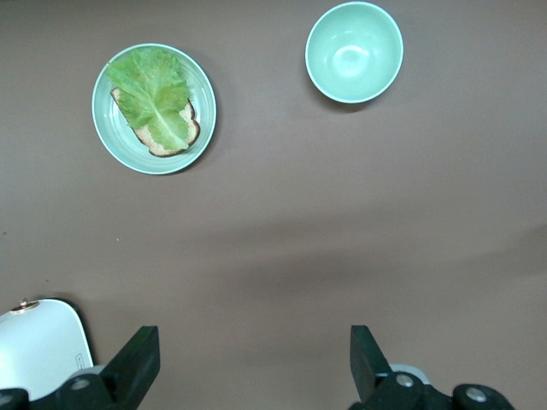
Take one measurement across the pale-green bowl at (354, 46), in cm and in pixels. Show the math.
True size ≈ 13.5 cm
Edge pixels: (305, 52), (402, 52)
Apparent size = 402 - 305 = 97 px
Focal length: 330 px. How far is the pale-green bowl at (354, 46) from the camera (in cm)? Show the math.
Depth = focal length * true size / apparent size = 330 * 13.5 / 97 = 45.9 cm
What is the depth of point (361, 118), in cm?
52.3
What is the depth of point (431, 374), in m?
0.583
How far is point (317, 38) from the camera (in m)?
0.475
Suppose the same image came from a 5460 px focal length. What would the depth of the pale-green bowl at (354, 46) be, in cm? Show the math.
Depth = focal length * true size / apparent size = 5460 * 13.5 / 97 = 759.9 cm
